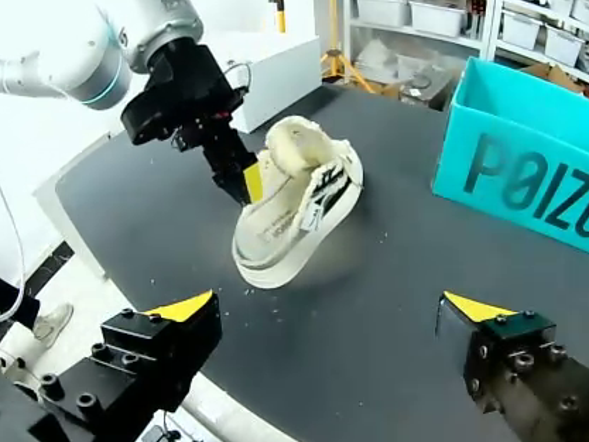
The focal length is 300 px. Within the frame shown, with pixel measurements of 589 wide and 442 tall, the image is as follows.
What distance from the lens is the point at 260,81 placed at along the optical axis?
56.1 centimetres

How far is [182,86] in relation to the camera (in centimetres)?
24.7

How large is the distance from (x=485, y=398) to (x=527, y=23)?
91.69 inches

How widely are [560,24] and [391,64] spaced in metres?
1.571

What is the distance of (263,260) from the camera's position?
333 millimetres

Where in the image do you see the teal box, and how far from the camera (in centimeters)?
(555,191), 28.4 centimeters

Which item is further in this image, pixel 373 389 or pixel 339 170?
pixel 339 170

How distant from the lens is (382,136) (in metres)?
0.548

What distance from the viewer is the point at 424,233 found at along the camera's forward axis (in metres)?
0.377

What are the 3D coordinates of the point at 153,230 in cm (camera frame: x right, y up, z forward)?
(-22.5, -1.9, 43.7)

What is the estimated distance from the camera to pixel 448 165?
1.238 ft

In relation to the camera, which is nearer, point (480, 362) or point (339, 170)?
point (480, 362)

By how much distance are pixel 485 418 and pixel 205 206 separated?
0.472 metres

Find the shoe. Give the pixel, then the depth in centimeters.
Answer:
(288,212), 37.8 centimeters

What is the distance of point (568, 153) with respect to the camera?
24.4cm

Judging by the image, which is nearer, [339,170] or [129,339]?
[129,339]

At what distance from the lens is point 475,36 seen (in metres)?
1.619

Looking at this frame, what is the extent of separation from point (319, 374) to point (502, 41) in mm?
2305

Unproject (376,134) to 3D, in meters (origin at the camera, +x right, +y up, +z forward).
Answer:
(0.160, 0.169, 0.553)
